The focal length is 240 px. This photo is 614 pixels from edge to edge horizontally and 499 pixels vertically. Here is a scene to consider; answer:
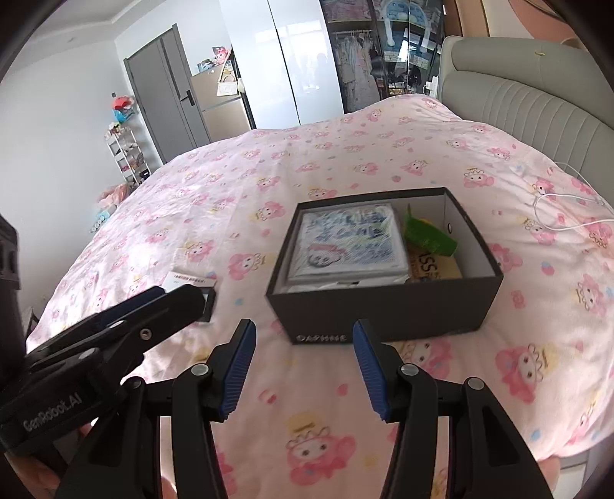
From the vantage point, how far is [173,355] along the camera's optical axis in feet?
1.143

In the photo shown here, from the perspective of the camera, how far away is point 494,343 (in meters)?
0.232

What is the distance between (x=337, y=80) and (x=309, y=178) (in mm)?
1462

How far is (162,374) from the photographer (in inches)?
12.53

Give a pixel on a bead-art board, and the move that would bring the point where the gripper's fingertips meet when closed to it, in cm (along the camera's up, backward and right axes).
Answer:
[349,238], offset (7.4, -24.0, 7.2)

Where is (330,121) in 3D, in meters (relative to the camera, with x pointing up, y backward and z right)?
(0.766, -1.121, 0.146)

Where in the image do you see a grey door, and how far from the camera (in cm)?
(161, 96), 193.6 cm

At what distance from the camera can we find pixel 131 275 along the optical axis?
533mm

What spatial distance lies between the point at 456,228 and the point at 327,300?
27.6cm

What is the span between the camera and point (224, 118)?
1.844m

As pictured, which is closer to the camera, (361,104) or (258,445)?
(258,445)

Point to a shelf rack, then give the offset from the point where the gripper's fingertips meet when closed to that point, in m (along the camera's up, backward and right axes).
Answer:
(127, 154), offset (1.254, -1.764, -1.984)

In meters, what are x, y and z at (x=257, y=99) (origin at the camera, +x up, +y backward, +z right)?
(1.408, -1.664, -0.398)

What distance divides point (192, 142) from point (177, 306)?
120.73 inches

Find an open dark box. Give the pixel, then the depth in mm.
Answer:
[384, 311], 272 mm

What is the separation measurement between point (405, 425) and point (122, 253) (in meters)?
0.875

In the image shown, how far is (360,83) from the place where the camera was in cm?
149.2

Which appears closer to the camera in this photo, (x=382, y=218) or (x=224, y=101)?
(x=382, y=218)

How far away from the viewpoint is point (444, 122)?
734 millimetres

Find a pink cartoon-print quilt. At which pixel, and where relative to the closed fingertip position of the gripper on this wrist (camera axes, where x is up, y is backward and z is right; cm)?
[345, 154], offset (44.5, -68.6, 15.8)

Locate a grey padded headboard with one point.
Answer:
[537, 96]

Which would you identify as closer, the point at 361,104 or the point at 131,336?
the point at 131,336

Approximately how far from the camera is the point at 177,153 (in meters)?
2.527
